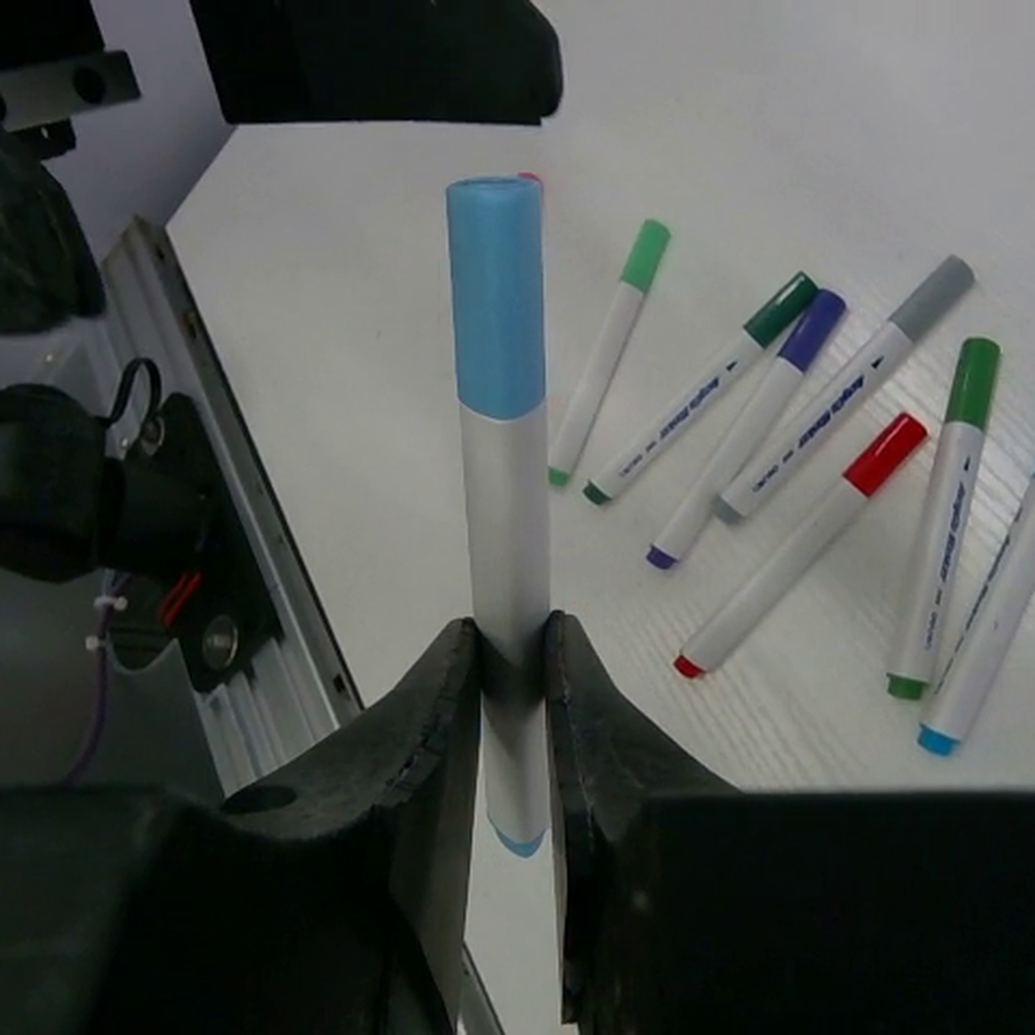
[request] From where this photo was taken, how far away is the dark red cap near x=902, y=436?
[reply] 29.0 cm
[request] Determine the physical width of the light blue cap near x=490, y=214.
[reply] 1.2 cm
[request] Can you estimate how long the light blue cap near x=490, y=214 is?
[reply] 3.0 cm
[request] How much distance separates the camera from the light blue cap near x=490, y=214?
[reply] 10.4 cm
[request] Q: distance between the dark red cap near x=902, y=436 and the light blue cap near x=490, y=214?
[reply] 22.6 cm
